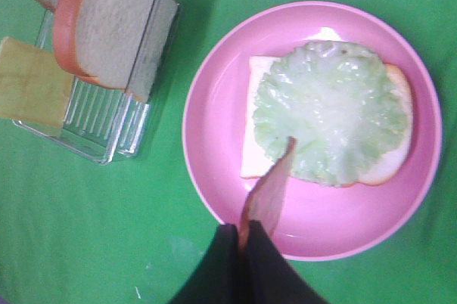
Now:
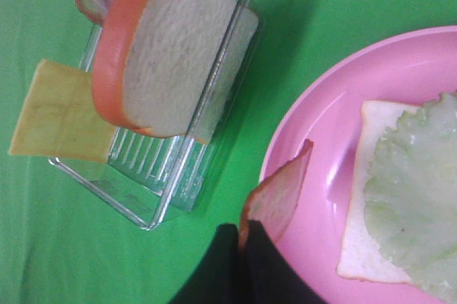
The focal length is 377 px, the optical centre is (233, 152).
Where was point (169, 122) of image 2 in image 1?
[112, 76]
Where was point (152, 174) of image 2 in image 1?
[102, 132]
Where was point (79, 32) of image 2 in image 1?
[32, 21]
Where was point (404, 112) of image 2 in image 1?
[274, 61]
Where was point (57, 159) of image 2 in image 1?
[19, 122]
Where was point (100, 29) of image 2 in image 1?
[51, 13]
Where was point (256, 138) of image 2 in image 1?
[182, 94]
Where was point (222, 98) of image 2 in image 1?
[153, 64]
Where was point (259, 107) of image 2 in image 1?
[183, 70]
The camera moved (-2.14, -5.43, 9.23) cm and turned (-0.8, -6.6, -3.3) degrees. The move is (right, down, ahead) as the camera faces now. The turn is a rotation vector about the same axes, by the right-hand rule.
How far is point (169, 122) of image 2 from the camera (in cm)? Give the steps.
In image 1: (112, 76)
Lens distortion: small
With the camera's turn undone = (112, 76) rotated by (0.8, 6.6, 3.3) degrees = (163, 67)
Parallax in y = 67 − 122 = -55 px
Pixels from centre = 67 − 152 = -85 px
Depth = (focal length × move down − pixels from centre × move ahead) / parallax = (377 × (-5.43) − (-85) × 9.23) / (-55) = (-2047.11 − (-784.55)) / (-55) = -1262.56 / (-55) = 23.0 cm
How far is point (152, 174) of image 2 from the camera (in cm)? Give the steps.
In image 1: (102, 132)
Lens distortion: small
With the camera's turn undone = (102, 132) rotated by (0.8, 6.6, 3.3) degrees = (150, 121)
Parallax in y = 121 − 174 = -53 px
Pixels from centre = 121 − 152 = -31 px
Depth = (focal length × move down − pixels from centre × move ahead) / parallax = (377 × (-5.43) − (-31) × 9.23) / (-53) = (-2047.11 − (-286.13)) / (-53) = -1760.98 / (-53) = 33.2 cm
